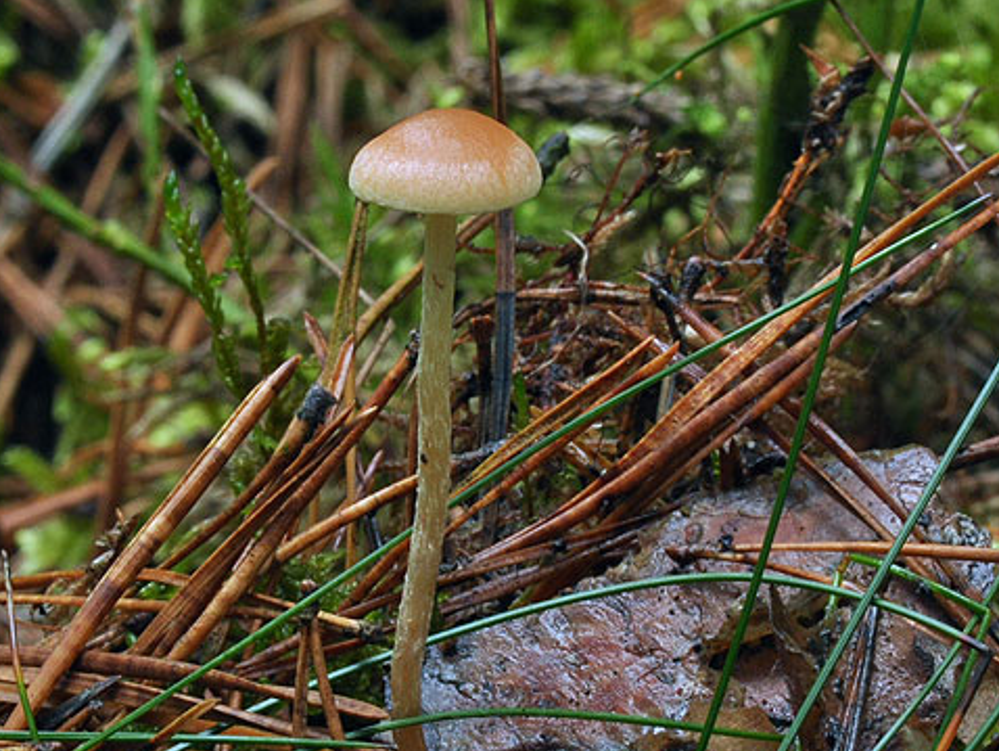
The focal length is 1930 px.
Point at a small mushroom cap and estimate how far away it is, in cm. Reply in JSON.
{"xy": [446, 166], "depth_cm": 14.5}
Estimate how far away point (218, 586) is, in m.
0.185
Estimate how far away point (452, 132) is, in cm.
14.6
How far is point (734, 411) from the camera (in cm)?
18.8
